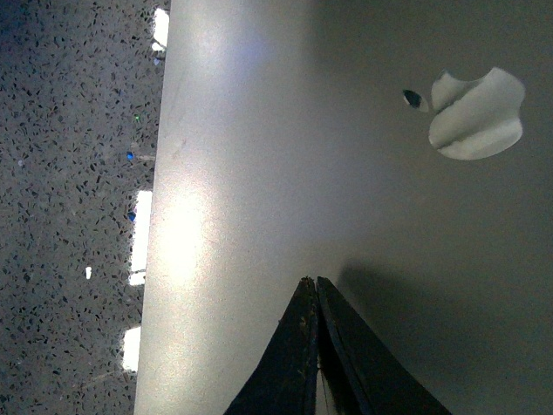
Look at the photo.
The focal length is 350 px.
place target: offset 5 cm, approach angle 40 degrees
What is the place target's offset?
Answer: The place target's offset is 5 cm.
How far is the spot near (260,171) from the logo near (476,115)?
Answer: Just about 0.07 m.
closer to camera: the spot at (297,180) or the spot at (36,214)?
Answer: It's the spot at (297,180).
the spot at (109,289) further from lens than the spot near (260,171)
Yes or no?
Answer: yes
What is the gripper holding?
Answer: Nothing visible
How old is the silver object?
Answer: Can't tell from the photo
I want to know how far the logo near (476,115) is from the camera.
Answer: It's about 0.11 m away.
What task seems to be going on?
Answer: The gripper seems to be positioned over a laptop-like silver object, but the exact task isn't clear.
